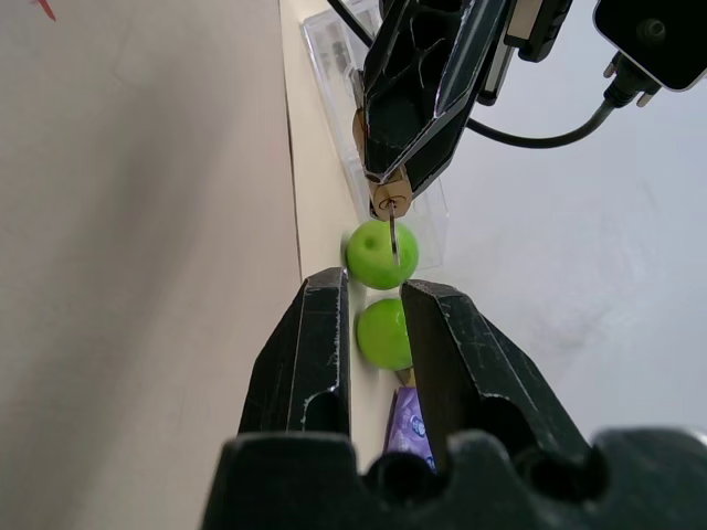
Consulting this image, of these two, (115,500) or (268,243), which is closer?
(115,500)

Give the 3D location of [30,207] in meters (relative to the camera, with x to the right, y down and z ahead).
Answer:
(-0.111, -0.020, 0.150)

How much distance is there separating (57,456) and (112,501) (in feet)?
0.094

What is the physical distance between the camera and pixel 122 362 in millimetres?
174

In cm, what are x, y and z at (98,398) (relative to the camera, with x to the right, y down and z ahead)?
(-9.2, 5.0, 16.0)

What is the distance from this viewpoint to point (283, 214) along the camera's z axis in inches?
13.98

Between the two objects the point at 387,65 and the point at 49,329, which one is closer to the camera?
the point at 387,65

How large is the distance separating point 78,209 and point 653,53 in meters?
0.215

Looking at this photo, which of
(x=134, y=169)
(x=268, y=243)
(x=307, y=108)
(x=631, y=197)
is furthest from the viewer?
(x=631, y=197)

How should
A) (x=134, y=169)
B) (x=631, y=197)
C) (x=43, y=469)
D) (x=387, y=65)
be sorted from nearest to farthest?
(x=387, y=65), (x=43, y=469), (x=134, y=169), (x=631, y=197)

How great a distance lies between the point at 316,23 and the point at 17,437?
1.578 feet

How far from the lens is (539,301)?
2.137ft

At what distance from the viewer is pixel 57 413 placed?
0.144 metres

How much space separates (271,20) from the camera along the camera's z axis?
42.0 centimetres

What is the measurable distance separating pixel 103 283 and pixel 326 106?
15.46 inches

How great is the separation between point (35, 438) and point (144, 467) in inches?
1.90

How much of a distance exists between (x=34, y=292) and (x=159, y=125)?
0.119 metres

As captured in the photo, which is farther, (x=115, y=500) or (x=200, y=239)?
(x=200, y=239)

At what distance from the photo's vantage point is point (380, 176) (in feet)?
0.354

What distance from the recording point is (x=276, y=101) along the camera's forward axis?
1.291ft

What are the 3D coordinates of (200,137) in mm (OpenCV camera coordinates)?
(-90, -77, 264)

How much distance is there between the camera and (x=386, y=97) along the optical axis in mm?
106

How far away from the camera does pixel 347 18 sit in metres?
0.255
